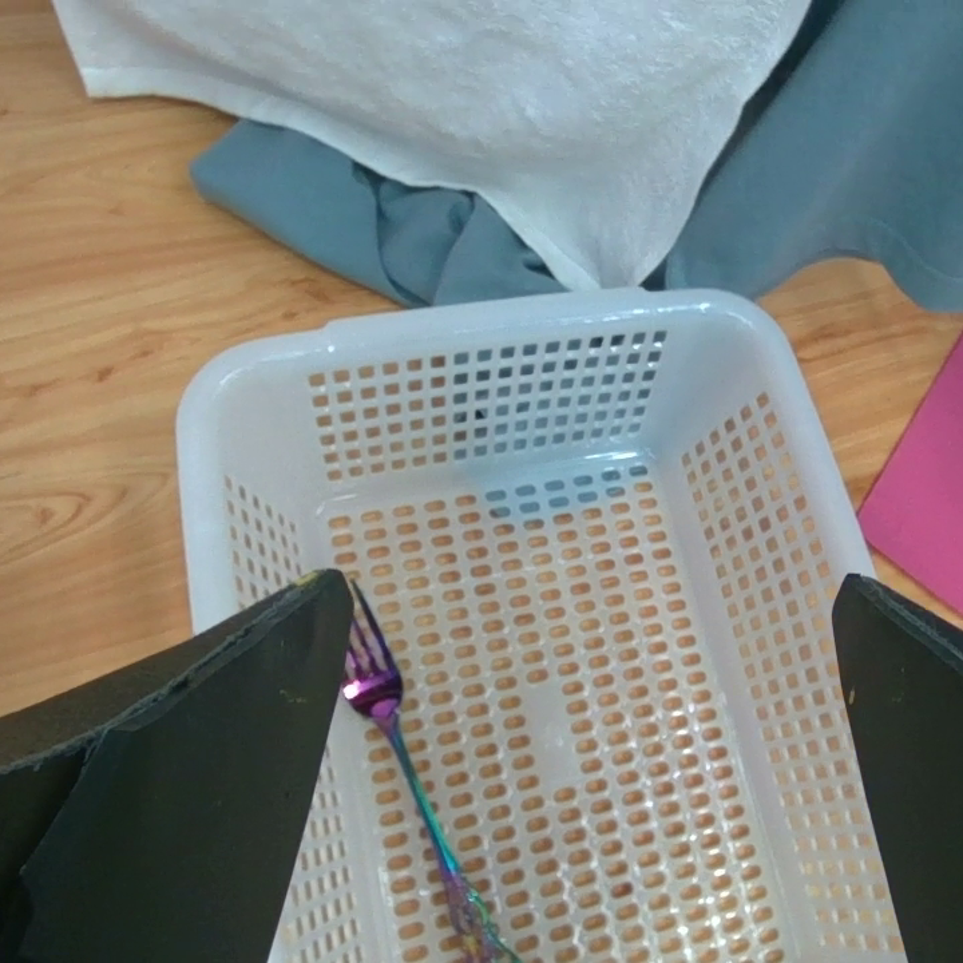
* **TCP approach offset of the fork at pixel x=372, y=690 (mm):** 107
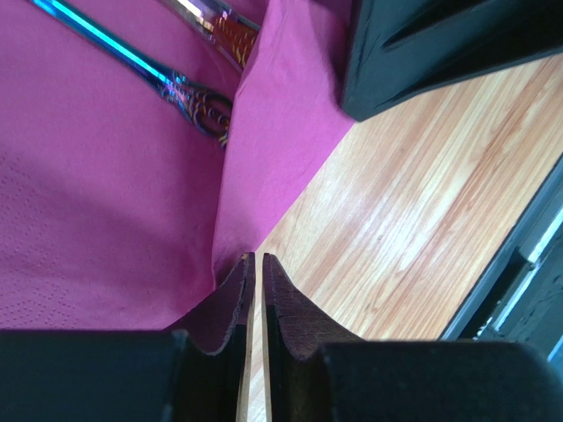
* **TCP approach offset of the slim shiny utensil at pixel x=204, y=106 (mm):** 34
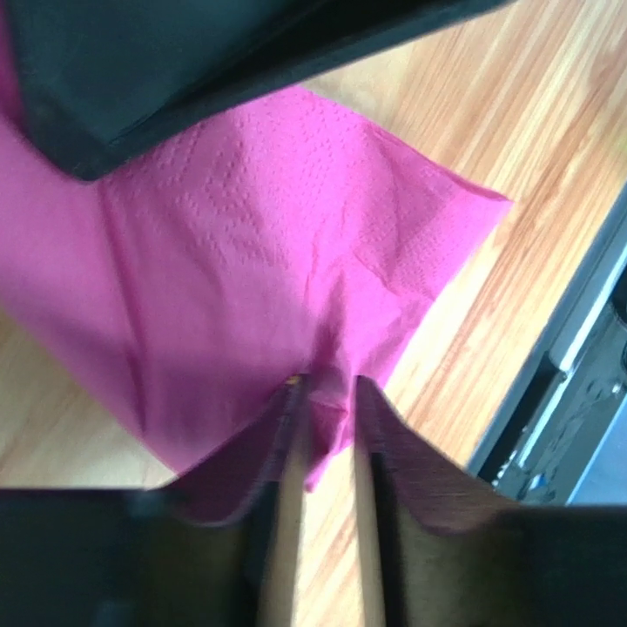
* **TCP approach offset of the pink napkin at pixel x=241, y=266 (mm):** 12
